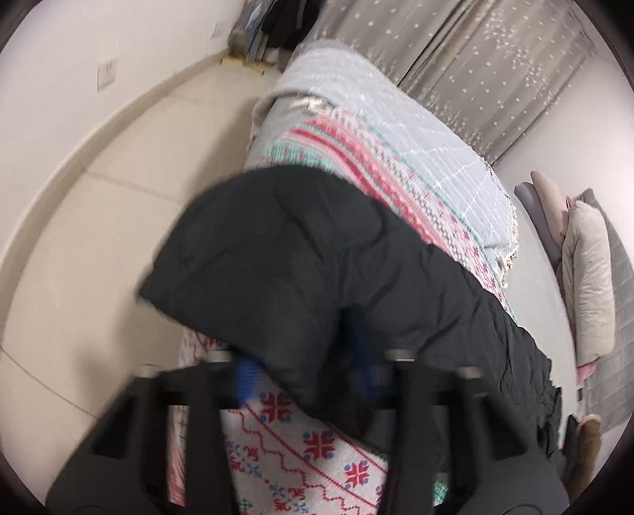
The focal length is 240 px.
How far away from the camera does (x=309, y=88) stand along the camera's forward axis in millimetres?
306

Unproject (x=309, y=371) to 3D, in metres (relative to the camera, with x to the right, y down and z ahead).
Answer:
(0.000, 0.050, 0.095)

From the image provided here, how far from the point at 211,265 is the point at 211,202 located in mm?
39

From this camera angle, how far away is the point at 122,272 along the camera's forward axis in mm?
487

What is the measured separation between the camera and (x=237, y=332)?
0.296 feet

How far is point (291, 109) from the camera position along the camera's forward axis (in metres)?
0.284

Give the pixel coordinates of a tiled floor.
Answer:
(87, 221)

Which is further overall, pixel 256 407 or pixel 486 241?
pixel 486 241

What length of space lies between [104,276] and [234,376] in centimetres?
63.0

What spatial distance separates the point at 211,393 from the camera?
2.37 inches

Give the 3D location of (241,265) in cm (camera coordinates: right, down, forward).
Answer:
(-3.0, 0.5, 10.7)

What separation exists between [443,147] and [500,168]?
2116 millimetres

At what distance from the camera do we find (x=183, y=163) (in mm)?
717

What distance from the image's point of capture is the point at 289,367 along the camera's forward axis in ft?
0.295

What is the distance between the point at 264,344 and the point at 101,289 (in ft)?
2.026

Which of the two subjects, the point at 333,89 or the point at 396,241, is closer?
the point at 396,241

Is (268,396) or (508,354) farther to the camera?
(508,354)

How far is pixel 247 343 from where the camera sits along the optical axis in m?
0.088
